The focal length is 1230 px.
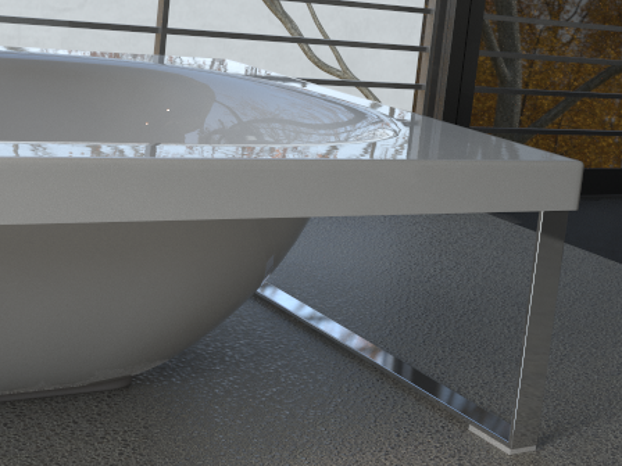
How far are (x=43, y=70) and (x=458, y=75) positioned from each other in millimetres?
1845

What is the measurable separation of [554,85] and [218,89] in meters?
1.46

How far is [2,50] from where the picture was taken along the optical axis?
272 cm

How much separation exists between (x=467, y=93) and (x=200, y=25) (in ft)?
5.44

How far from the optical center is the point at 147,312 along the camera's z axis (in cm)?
201

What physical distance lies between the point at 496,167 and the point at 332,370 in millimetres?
673

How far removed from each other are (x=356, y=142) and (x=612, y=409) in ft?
2.63

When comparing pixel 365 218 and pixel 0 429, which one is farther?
pixel 365 218

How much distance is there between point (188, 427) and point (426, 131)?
65 centimetres

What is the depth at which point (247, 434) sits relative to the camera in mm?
2077

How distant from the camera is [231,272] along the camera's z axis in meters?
2.05

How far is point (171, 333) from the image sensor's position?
82.4 inches

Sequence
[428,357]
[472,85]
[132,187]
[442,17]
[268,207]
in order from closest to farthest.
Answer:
[132,187] < [268,207] < [428,357] < [472,85] < [442,17]

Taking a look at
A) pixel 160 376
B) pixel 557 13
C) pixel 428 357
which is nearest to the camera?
pixel 160 376

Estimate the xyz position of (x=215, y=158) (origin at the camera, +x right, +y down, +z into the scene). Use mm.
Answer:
(-127, -101, 1676)

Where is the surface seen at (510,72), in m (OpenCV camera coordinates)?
(0.65, -0.52, 3.97)

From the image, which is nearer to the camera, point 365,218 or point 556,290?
point 556,290

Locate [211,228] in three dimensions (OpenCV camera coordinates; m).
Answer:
(-0.15, -0.01, 1.95)

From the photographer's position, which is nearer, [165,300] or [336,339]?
[165,300]

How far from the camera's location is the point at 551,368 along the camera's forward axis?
2557mm

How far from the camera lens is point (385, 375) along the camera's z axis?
2423 mm

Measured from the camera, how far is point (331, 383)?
2352 millimetres

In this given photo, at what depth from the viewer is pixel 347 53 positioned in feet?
19.2
